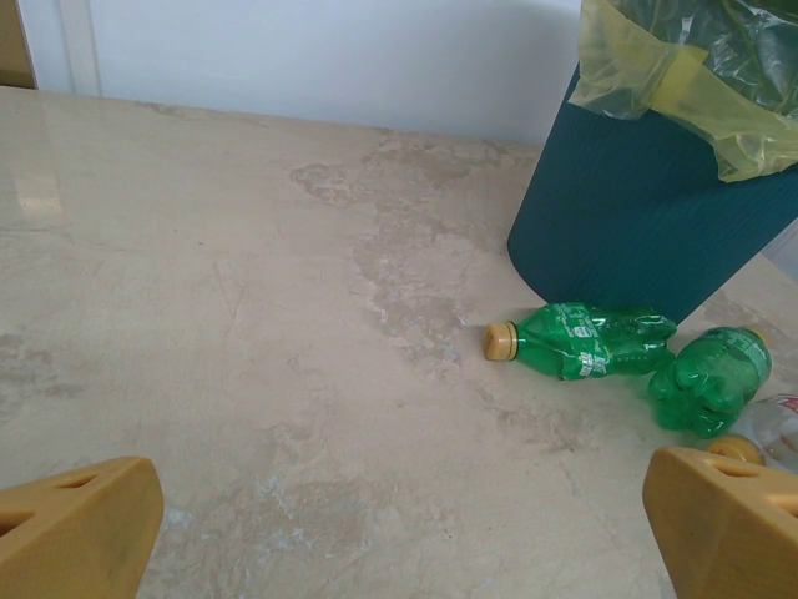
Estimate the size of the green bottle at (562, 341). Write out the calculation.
Physical size ≈ 15.4 cm
Edges: (483, 341), (666, 341)
Apparent size = 666 - 483 = 183 px
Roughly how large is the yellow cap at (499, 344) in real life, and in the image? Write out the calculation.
Physical size ≈ 3.0 cm
Edges: (499, 322), (499, 360)
Apparent size = 360 - 322 = 38 px
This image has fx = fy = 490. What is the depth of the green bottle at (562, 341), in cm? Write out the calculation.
Distance from the camera = focal length * physical size / apparent size = 490 * 15.4 / 183 = 41.2 cm
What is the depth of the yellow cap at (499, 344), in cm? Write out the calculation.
Distance from the camera = focal length * physical size / apparent size = 490 * 3.0 / 38 = 38.7 cm
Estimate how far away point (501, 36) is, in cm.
65.0
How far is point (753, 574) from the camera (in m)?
0.063
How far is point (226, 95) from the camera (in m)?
0.605
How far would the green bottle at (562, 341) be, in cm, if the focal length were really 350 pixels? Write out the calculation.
Distance from the camera = focal length * physical size / apparent size = 350 * 15.4 / 183 = 29.5 cm
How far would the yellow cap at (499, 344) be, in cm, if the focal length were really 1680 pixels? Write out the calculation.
Distance from the camera = focal length * physical size / apparent size = 1680 * 3.0 / 38 = 132.6 cm
